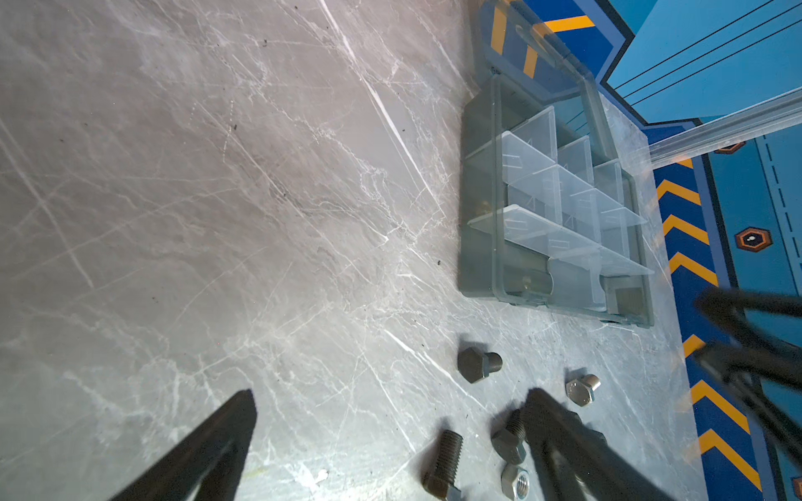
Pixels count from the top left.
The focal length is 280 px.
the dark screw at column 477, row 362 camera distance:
22.8 centimeters
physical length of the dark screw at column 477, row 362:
3.7 centimeters
